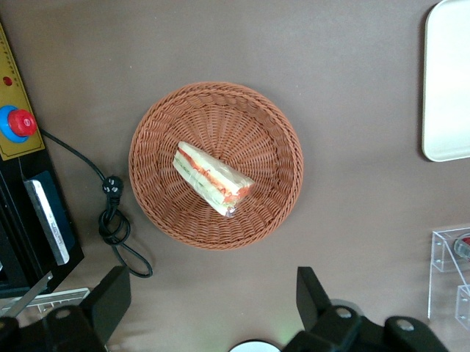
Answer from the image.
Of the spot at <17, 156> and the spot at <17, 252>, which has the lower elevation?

The spot at <17, 156> is lower.

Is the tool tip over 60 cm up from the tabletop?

No

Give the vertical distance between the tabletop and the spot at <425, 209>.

It's 0.0 cm up.

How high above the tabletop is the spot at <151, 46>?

Its height is 0.0 cm.

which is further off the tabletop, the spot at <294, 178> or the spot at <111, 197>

It's the spot at <294, 178>.

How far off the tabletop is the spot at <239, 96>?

Its height is 5.4 cm.

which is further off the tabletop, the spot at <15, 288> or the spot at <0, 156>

The spot at <15, 288> is higher.

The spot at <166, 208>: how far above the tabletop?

It's 2.7 cm up.

